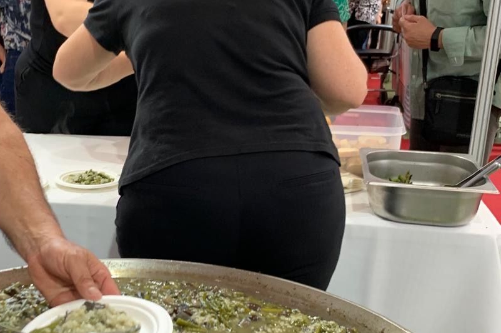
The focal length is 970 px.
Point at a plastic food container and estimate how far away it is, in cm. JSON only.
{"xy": [366, 133], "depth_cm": 208.9}
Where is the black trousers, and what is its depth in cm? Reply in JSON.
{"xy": [240, 214], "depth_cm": 151.2}
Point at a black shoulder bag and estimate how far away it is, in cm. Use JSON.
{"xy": [444, 89], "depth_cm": 241.5}
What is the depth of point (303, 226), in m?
1.531
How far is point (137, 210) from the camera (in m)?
1.575
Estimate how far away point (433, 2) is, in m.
2.434
